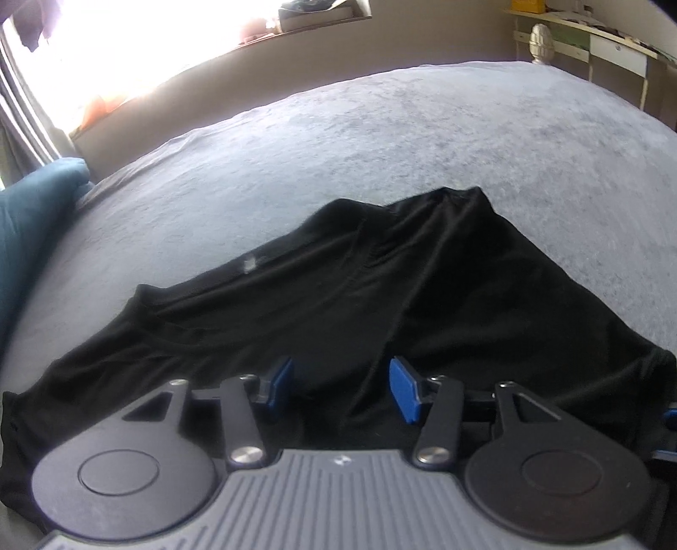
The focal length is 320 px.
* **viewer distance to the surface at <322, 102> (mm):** 490
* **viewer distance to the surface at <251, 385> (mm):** 101
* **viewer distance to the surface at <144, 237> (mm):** 331
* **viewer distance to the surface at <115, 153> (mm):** 970
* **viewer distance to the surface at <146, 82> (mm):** 1037
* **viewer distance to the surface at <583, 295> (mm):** 157
